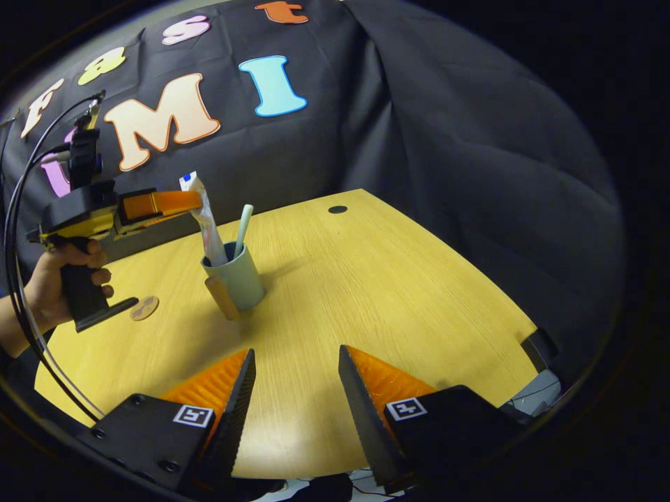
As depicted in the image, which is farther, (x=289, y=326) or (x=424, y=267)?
(x=424, y=267)

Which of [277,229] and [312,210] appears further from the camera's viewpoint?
[312,210]

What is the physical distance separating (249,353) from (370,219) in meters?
0.487

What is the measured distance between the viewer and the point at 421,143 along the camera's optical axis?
27.84 inches

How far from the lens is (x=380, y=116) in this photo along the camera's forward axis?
2.290ft

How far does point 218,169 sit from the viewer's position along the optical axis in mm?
577

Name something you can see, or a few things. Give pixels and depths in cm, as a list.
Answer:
- coaster [144,307]: 32.8 cm
- desk [389,279]: 35.3 cm
- white toothpaste tube [209,226]: 24.0 cm
- grey-green cup [236,279]: 29.3 cm
- toothbrush [243,222]: 31.4 cm

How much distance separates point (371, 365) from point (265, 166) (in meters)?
0.688

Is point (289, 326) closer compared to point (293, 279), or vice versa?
point (289, 326)

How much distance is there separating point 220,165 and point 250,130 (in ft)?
0.515

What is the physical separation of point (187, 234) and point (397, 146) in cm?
88.3

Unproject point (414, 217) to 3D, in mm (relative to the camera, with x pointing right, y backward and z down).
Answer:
(379, -989, -178)

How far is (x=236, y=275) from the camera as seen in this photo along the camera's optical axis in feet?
0.956

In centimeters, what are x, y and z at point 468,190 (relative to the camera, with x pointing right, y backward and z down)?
(48.0, -65.4, -23.6)

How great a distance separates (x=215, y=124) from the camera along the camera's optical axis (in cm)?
49.7

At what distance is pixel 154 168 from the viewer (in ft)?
1.574

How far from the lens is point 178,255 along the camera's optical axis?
0.523 metres

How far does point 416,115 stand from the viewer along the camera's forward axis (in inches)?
24.91
